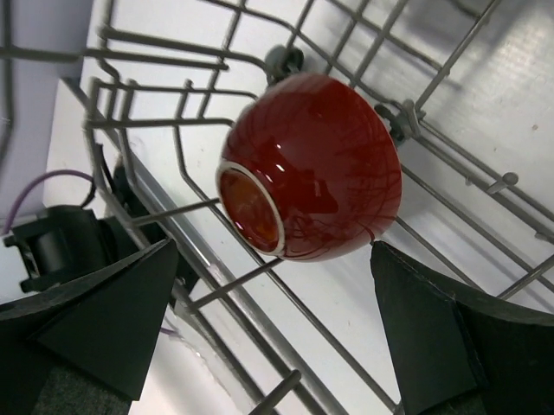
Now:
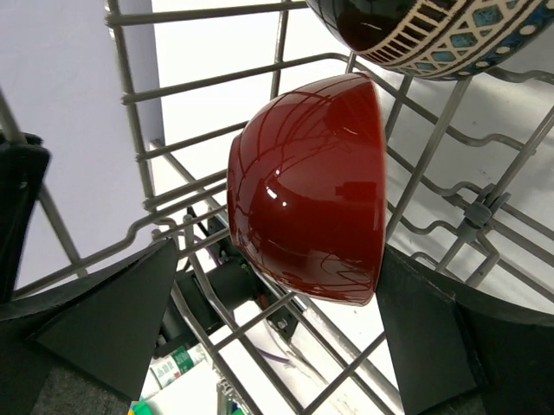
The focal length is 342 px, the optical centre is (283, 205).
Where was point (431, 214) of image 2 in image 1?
hidden
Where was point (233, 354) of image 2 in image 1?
hidden
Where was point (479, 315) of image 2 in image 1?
on the gripper
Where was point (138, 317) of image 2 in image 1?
on the gripper
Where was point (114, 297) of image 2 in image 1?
on the gripper
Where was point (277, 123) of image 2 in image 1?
moved
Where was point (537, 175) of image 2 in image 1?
[442, 113]
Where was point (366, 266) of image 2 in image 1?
moved
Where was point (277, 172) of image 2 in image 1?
moved
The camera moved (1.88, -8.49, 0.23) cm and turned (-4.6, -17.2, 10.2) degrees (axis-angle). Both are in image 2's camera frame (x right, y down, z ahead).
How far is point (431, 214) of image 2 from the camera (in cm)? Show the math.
Same point in image 1: hidden, so can't triangulate
Estimated depth ≈ 23.3 cm
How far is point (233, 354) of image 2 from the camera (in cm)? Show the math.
Same point in image 1: hidden, so can't triangulate
Estimated depth ≈ 71.9 cm
